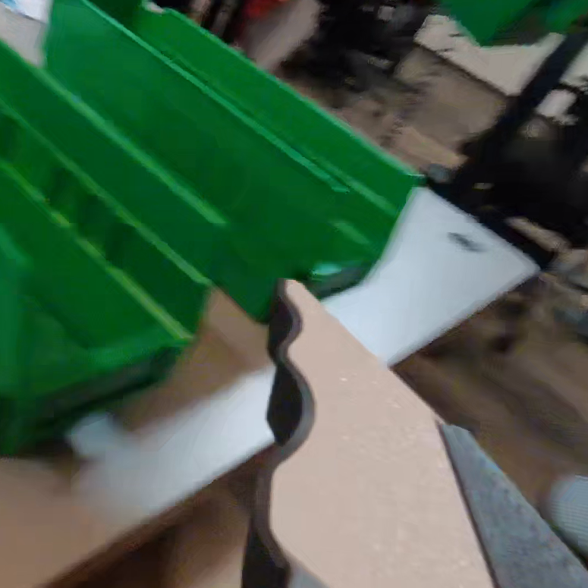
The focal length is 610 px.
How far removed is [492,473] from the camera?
0.090 meters

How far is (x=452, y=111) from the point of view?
553.9 cm

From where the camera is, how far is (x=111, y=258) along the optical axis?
275mm

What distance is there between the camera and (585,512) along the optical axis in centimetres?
38.1

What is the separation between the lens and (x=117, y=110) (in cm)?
41.7

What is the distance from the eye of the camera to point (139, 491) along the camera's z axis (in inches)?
9.88

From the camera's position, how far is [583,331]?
2885 mm

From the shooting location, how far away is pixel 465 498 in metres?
0.085

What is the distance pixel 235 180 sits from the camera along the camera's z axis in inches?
14.86
